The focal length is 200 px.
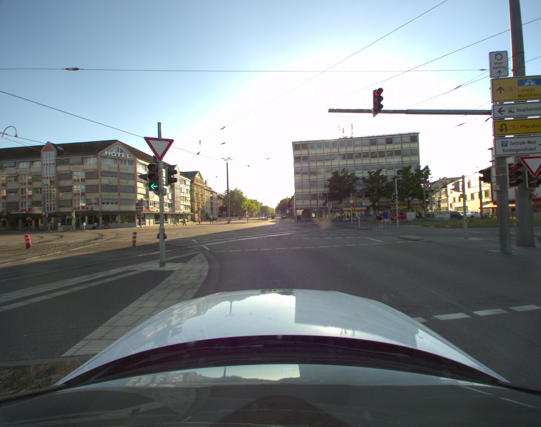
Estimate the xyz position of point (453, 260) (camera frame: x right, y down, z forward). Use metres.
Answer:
(5.60, 1.49, 6.32)

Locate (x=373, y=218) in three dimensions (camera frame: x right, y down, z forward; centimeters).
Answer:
(1484, 96, 3041)

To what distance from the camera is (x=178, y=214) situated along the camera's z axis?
68821 millimetres

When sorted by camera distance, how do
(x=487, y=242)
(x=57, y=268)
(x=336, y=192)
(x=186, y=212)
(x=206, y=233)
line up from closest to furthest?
(x=57, y=268) → (x=487, y=242) → (x=206, y=233) → (x=336, y=192) → (x=186, y=212)

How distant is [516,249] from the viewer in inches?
302

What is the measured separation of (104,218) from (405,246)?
56382 mm

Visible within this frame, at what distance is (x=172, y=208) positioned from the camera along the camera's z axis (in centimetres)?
6519

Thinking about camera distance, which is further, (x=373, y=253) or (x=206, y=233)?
(x=206, y=233)

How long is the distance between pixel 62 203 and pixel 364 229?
202 ft

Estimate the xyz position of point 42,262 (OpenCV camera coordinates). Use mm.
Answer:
(-8643, 1862, 7562)

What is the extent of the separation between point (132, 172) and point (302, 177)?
40.7 metres

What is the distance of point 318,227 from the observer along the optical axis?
2460cm

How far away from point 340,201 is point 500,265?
4010 cm

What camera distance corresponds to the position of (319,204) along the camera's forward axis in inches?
1935

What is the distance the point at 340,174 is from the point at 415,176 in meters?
15.0

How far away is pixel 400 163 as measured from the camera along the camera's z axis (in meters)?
47.0

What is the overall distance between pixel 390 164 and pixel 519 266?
158 ft

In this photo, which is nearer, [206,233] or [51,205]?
[206,233]

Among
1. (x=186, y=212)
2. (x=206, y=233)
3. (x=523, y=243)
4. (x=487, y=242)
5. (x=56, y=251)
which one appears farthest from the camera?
(x=186, y=212)

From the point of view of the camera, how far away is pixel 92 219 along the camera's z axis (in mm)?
44660

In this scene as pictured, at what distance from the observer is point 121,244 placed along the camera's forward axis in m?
12.6

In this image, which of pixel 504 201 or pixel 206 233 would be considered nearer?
pixel 206 233

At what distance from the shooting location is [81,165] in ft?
146
